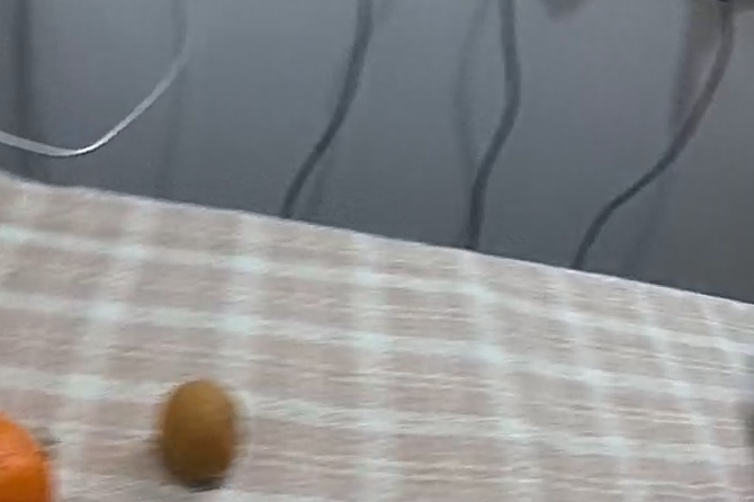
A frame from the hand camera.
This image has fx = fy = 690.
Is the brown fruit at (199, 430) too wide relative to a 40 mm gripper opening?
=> Nope
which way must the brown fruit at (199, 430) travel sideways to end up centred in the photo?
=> Right
